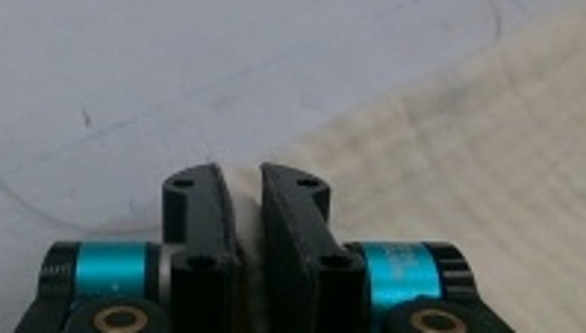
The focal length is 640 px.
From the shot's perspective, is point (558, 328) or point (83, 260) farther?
point (558, 328)

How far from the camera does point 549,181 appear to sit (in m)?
0.16

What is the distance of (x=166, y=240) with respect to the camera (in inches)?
3.69

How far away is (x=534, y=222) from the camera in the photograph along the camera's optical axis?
148 mm

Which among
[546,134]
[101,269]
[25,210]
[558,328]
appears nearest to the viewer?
[101,269]

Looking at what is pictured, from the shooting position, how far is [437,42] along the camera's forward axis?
6.85 inches

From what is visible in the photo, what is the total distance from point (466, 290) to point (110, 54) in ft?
0.29

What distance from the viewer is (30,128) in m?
0.12

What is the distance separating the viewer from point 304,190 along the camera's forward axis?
0.10 metres

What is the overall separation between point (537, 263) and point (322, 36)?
0.07 meters

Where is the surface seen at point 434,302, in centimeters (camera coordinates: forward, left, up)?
(7.8, -1.6, -1.6)

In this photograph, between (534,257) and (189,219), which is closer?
(189,219)

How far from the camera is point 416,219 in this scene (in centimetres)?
12.3

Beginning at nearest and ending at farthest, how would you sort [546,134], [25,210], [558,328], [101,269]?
[101,269]
[25,210]
[558,328]
[546,134]

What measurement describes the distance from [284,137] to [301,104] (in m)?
0.01

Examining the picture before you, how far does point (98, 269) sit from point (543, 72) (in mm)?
140

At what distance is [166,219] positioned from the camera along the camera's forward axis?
0.306ft

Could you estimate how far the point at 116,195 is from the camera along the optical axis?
0.384 feet

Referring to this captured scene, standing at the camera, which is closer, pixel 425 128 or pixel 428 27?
pixel 425 128

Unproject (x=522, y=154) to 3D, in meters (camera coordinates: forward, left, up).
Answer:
(0.160, -0.052, 0.002)

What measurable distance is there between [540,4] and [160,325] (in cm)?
16.8

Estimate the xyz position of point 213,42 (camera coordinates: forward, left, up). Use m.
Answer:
(0.148, 0.019, 0.029)

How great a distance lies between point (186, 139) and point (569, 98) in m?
0.10
